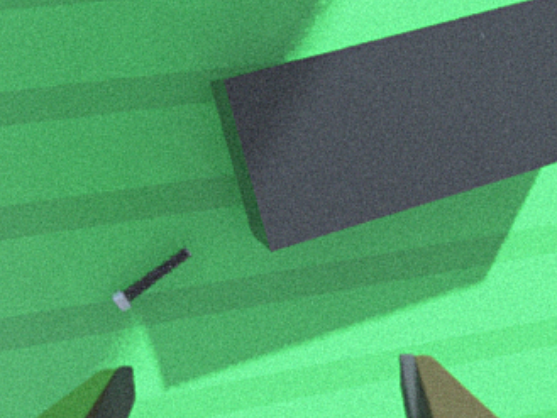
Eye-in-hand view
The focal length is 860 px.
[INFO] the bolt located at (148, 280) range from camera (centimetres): 23.0
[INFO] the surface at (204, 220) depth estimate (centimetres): 23.6
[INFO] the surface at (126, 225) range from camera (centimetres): 23.2
